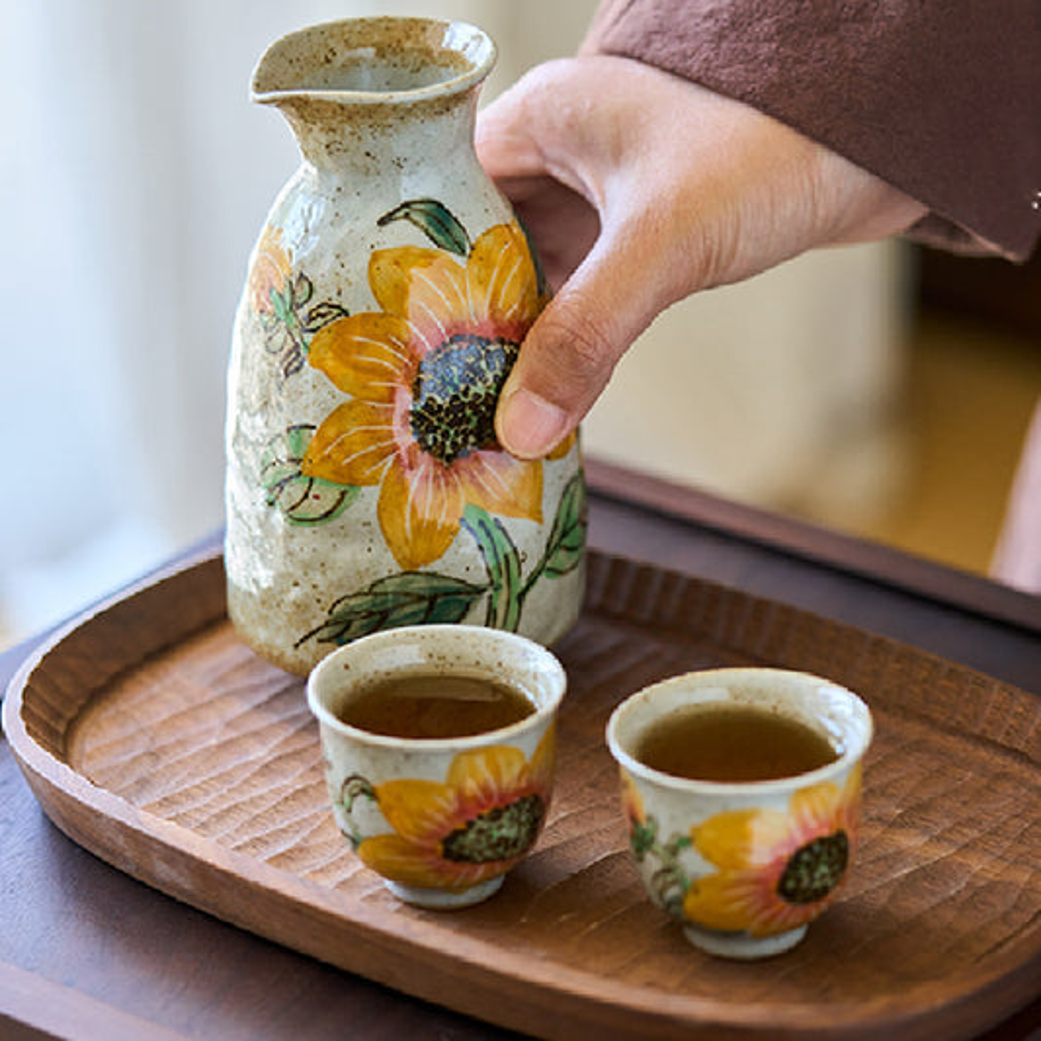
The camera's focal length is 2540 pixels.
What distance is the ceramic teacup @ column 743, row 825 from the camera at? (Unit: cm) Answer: 48.9
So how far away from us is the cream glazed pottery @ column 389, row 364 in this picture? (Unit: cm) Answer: 55.4
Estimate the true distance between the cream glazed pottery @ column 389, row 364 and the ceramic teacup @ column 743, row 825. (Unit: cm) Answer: 13.4
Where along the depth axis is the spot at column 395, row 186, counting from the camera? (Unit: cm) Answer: 55.3
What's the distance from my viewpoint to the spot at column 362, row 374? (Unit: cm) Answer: 55.5
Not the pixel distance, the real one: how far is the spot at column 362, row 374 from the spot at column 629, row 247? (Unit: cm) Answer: 7.8
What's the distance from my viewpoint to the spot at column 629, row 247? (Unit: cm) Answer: 59.4
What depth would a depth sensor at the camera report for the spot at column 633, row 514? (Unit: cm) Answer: 69.3
